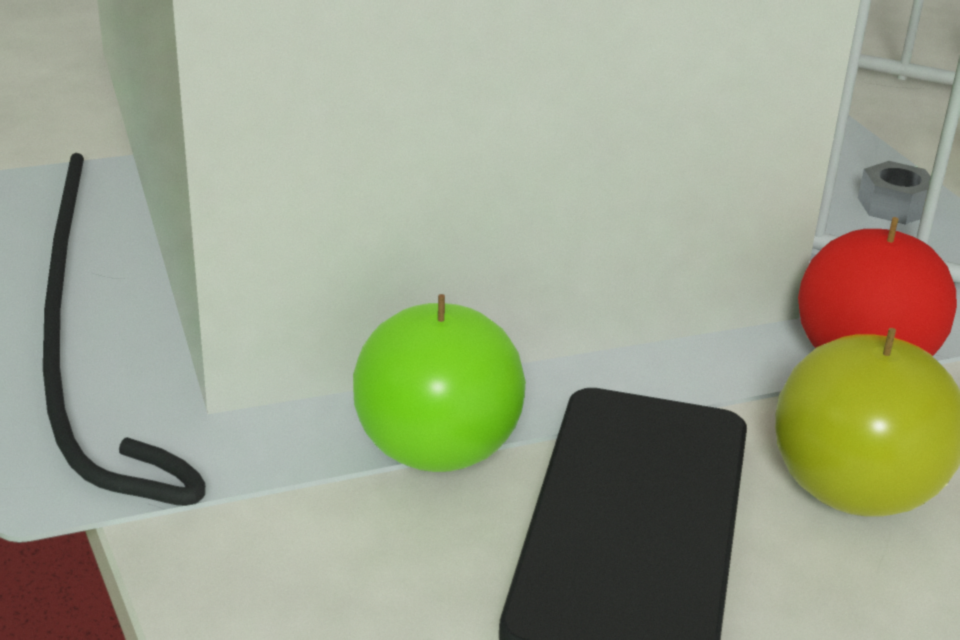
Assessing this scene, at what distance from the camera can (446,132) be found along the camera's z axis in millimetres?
509

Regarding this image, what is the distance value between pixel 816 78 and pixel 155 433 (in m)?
0.291

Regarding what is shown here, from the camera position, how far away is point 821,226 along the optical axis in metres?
0.657

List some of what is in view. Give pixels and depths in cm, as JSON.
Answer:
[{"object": "nut", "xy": [894, 191], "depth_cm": 68.7}]

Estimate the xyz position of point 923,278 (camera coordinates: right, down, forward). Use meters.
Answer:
(0.174, -0.016, 0.547)

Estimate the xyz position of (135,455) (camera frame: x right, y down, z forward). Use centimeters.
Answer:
(-12.6, 5.0, 51.2)

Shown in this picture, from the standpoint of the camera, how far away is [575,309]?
0.572 metres

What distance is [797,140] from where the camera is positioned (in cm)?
56.3

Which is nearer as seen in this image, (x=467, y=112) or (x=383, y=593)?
(x=383, y=593)

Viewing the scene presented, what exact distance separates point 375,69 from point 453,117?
0.119 feet

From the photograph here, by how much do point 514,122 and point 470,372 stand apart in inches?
3.86

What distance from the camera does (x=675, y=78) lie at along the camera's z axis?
52.9 centimetres

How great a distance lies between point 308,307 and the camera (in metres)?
0.530

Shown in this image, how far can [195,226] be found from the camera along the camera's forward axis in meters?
0.496

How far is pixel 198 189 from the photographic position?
0.489 m

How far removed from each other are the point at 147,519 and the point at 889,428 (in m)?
0.258

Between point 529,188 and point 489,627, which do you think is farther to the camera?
point 529,188
